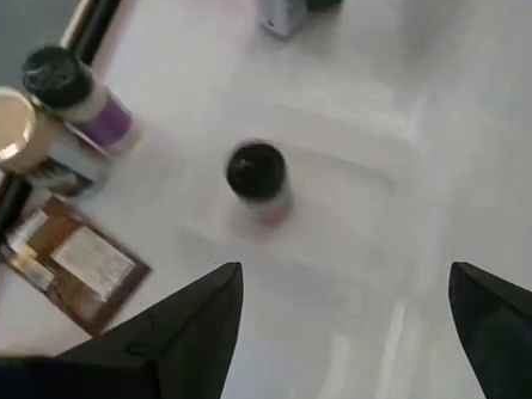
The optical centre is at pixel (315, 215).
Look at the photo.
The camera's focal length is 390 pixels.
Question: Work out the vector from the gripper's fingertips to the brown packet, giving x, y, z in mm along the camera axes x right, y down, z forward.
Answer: (-233, 29, 247)

